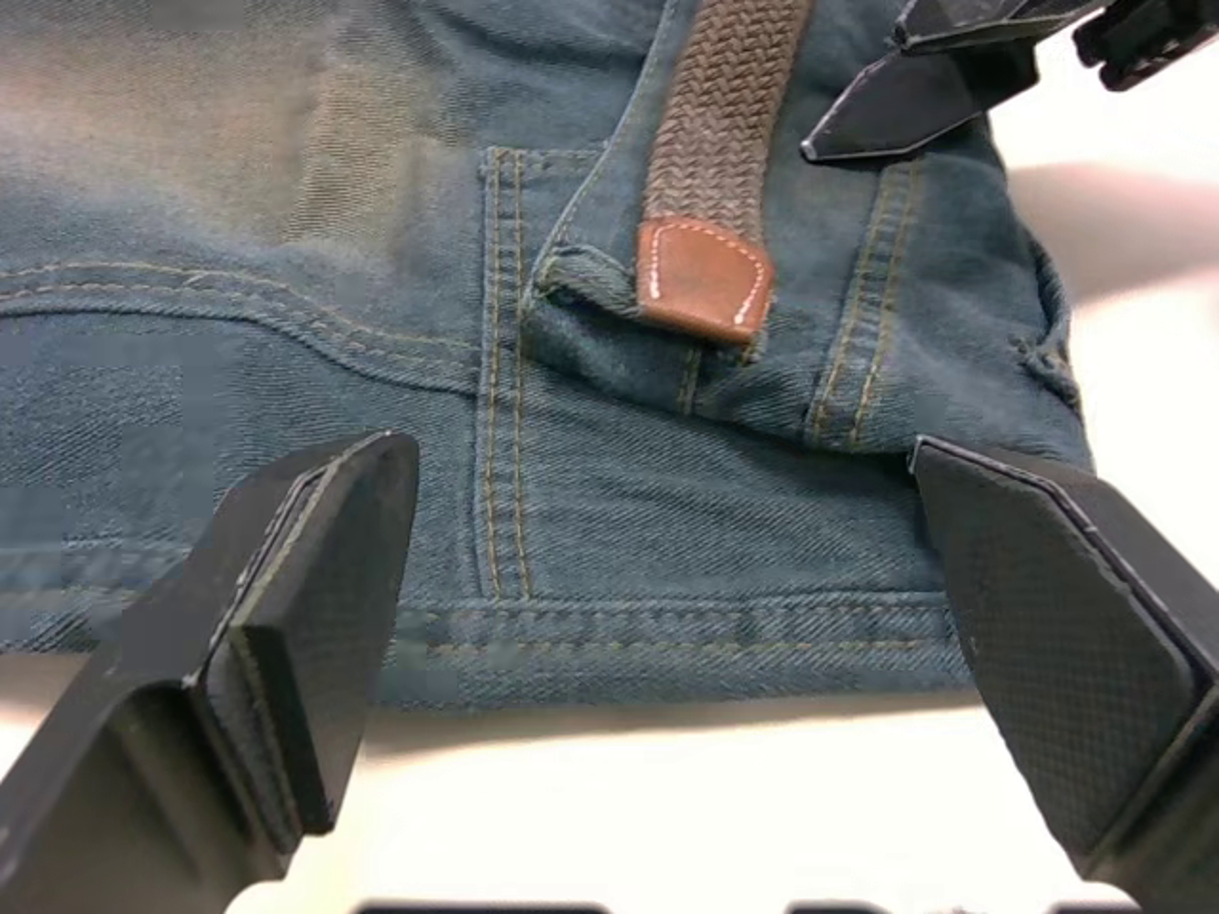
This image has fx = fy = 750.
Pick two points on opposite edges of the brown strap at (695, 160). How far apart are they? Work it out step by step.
Physical size: about 2.9 cm
Opposite edges: (652, 154), (763, 171)
Size in the image = sqrt((763 - 652)^2 + (171 - 154)^2) = 112 px
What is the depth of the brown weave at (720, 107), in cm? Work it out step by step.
Physical size: about 2.9 cm
Opposite edges: (670, 96), (774, 119)
Size in the image = sqrt((774 - 670)^2 + (119 - 96)^2) = 107 px
Distance from the camera = focal length * physical size / size in the image = 750 * 2.9 / 107 = 20.3 cm
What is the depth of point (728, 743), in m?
0.13
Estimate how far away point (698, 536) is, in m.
0.14
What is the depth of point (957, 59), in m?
0.21
